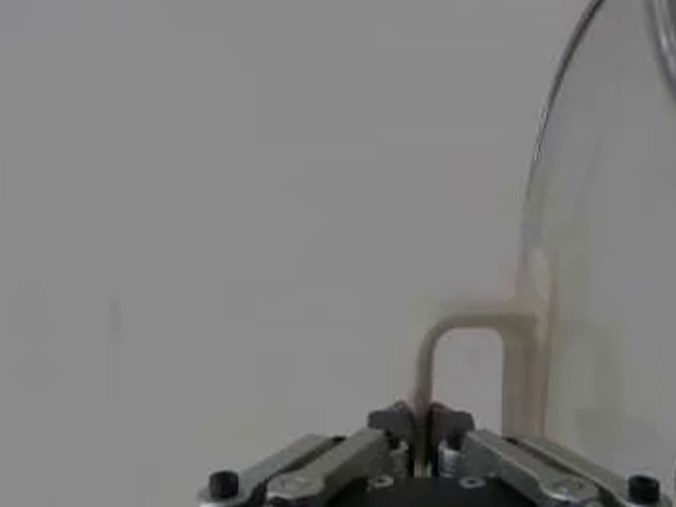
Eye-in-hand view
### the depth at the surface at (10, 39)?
0.581 metres.

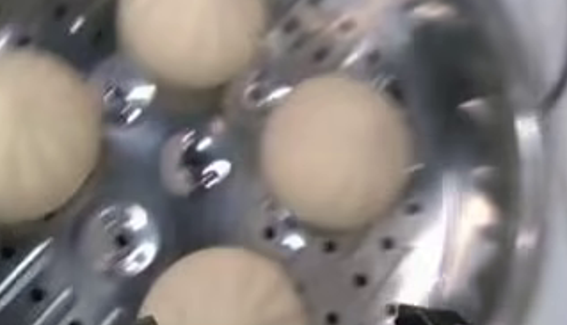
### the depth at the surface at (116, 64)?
0.293 metres.

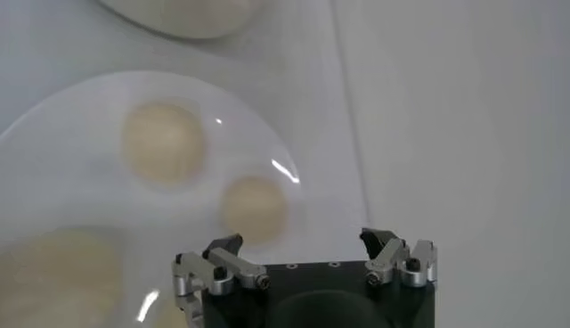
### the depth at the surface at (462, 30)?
0.408 metres.

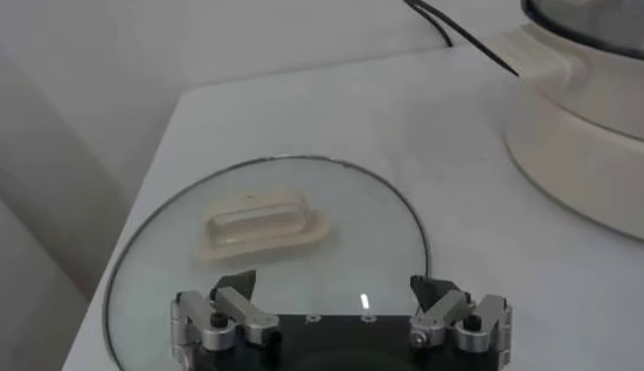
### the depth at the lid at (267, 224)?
0.306 metres.

